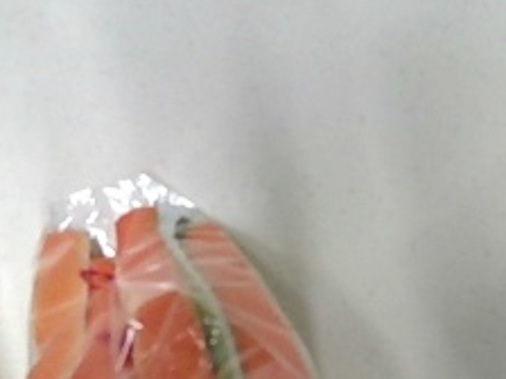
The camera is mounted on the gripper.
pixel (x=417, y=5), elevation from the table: 0.0 centimetres.
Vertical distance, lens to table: 19.6 centimetres.
